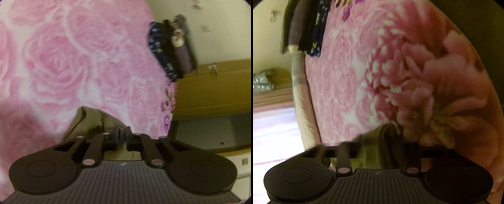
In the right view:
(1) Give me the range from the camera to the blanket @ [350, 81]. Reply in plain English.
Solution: In this image, the depth of the blanket @ [350, 81] is roughly 9.6 inches.
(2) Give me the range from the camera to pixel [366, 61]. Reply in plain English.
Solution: In this image, the depth of pixel [366, 61] is roughly 7.5 inches.
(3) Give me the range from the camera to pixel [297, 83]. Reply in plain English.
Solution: In this image, the depth of pixel [297, 83] is roughly 26.3 inches.
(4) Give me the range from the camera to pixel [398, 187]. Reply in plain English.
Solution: In this image, the depth of pixel [398, 187] is roughly 1.8 inches.
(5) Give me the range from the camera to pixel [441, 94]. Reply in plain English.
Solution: In this image, the depth of pixel [441, 94] is roughly 4.2 inches.
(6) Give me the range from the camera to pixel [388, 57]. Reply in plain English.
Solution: In this image, the depth of pixel [388, 57] is roughly 6.0 inches.
